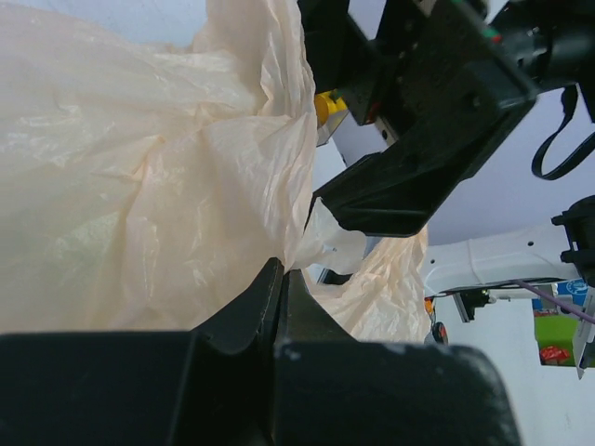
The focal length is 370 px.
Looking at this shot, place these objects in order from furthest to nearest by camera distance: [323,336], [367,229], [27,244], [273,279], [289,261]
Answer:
[27,244]
[367,229]
[289,261]
[273,279]
[323,336]

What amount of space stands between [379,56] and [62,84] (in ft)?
0.80

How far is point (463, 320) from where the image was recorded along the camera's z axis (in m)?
1.52

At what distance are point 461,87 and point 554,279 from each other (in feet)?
1.28

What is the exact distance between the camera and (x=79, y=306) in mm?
283

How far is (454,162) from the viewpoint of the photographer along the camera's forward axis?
16.2 cm

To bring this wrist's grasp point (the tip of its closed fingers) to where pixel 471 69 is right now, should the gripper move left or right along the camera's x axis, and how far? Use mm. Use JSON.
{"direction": "right", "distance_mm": 70}

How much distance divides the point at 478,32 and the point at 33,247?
309 millimetres

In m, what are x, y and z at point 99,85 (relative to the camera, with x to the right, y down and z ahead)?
(-0.154, -0.111, 0.285)

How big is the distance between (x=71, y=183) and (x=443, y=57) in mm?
279

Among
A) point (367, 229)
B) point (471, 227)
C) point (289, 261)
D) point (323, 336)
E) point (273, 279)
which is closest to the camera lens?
point (323, 336)

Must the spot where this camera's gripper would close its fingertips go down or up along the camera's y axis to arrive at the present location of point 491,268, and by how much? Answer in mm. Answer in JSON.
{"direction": "down", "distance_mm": 36}

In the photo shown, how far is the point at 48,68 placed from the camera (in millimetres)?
282

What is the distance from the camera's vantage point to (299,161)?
158 mm

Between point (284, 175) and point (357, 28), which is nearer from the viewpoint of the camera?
point (284, 175)

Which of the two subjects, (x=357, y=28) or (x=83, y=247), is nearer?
(x=357, y=28)

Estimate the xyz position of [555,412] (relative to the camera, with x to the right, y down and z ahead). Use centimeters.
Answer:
(159.5, 113.5, 221.8)

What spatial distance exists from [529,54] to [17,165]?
0.34m

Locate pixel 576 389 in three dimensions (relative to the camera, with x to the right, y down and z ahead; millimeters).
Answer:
(1729, 999, 2222)

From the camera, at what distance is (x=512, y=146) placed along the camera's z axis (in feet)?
2.24

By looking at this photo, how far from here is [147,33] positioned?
395 millimetres

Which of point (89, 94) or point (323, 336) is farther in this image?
point (89, 94)

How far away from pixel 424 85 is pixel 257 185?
0.10 meters

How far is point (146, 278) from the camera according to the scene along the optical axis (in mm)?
262

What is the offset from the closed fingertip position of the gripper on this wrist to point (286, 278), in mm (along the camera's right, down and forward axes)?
(2, 0, -29)

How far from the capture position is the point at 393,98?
0.686 ft

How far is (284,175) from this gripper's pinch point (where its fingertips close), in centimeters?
4.0
